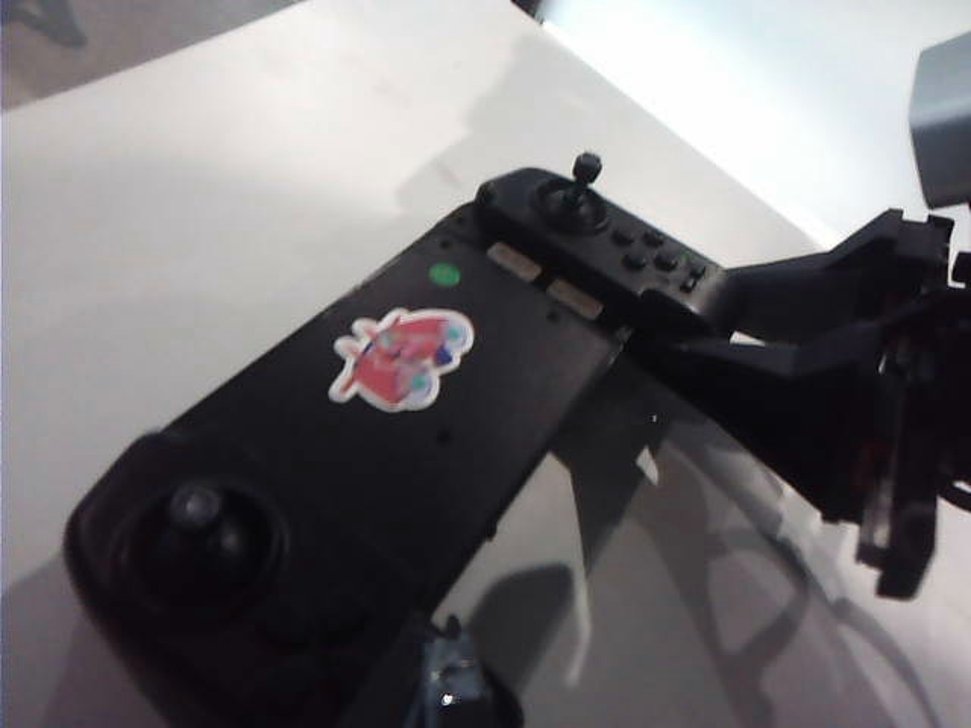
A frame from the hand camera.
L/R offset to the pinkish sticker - 23 millimeters left
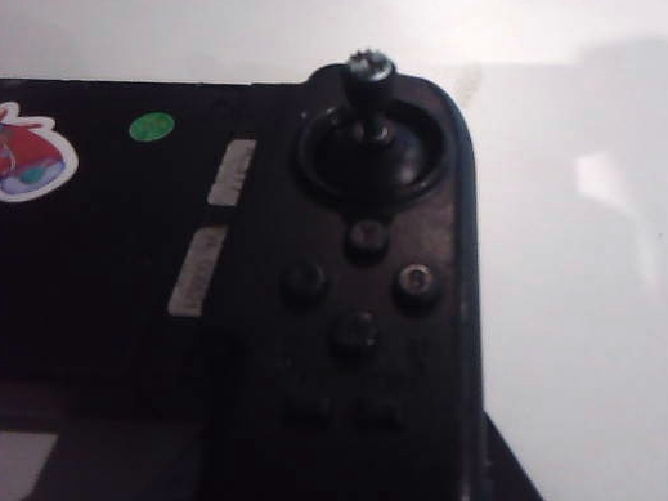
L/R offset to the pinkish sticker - 77 millimeters left
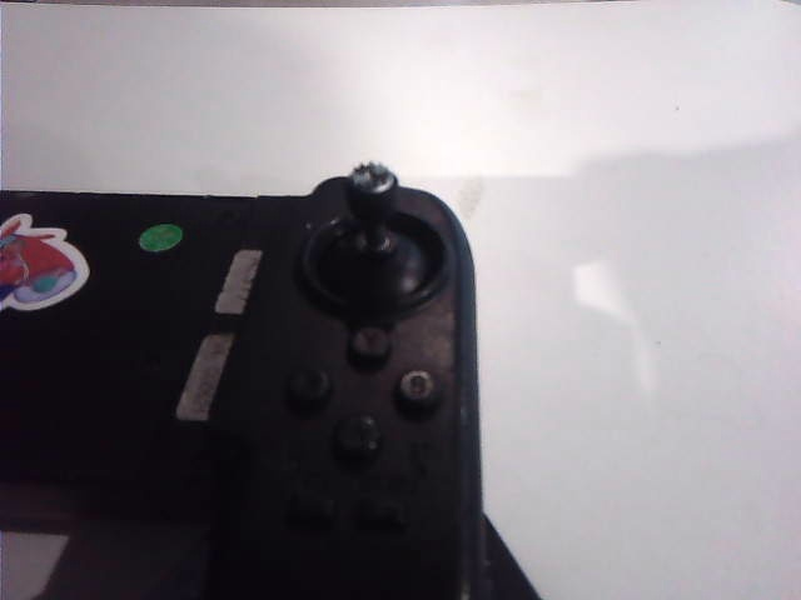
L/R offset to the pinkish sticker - 77 millimeters left
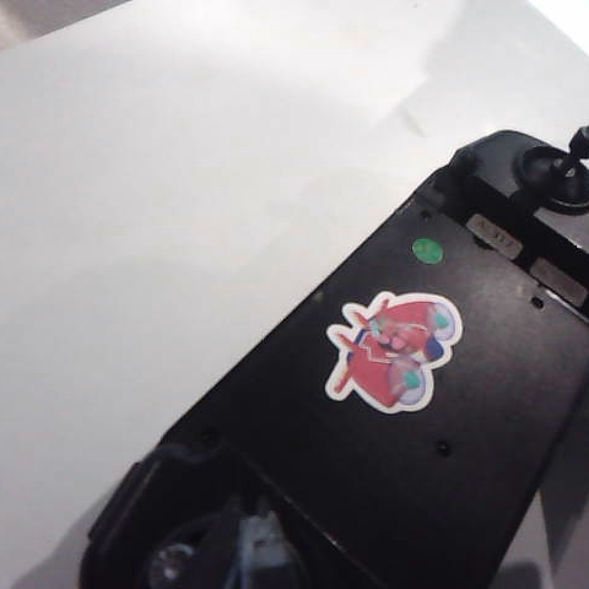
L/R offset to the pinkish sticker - 38 millimeters right
